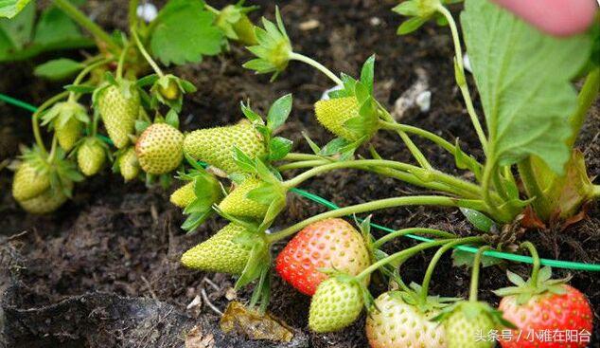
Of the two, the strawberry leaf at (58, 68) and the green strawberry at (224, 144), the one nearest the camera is the green strawberry.
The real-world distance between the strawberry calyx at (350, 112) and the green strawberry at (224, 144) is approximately 48 millimetres.
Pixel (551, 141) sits 390 millimetres from the camera.
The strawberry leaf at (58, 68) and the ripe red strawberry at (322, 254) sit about 186 millimetres from each other.
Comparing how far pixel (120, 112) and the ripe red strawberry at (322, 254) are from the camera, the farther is pixel (120, 112).
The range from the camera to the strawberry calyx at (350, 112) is 438 millimetres.
